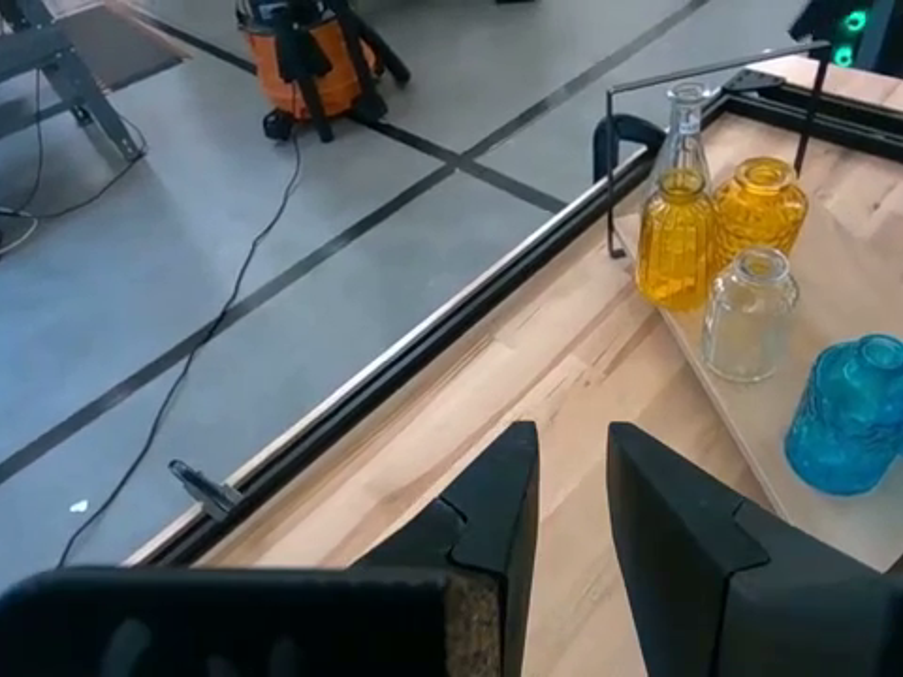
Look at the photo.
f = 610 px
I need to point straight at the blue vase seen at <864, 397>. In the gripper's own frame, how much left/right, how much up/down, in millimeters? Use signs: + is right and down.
[178, 87]
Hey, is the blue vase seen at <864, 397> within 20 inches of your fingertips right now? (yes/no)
Yes.
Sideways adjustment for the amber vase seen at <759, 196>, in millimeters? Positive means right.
168
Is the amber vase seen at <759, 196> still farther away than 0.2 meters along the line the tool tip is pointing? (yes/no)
Yes.
